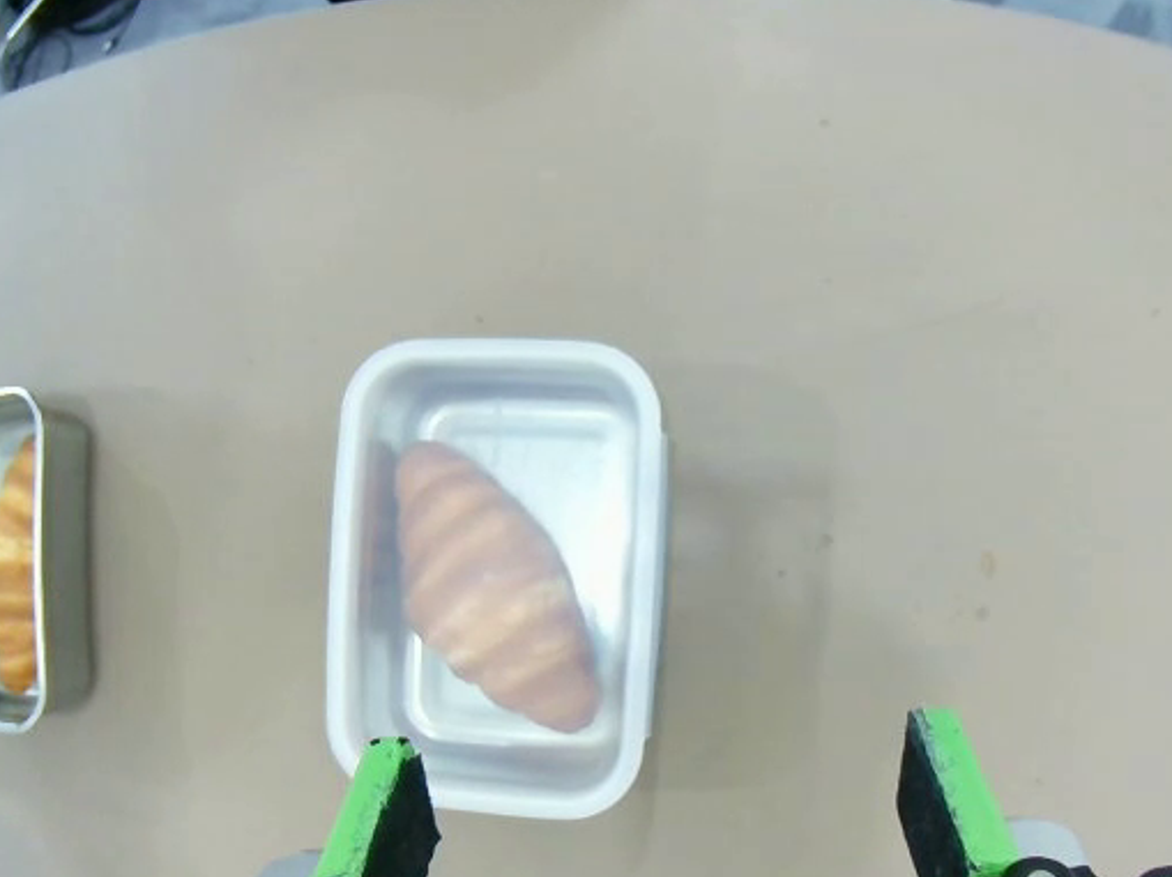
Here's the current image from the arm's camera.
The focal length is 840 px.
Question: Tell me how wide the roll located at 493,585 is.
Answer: 2.8 inches.

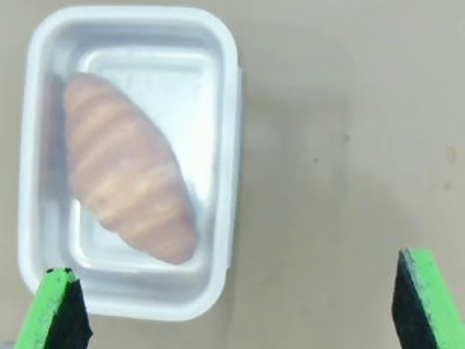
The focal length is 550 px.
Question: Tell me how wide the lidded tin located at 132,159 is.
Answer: 5.8 inches.

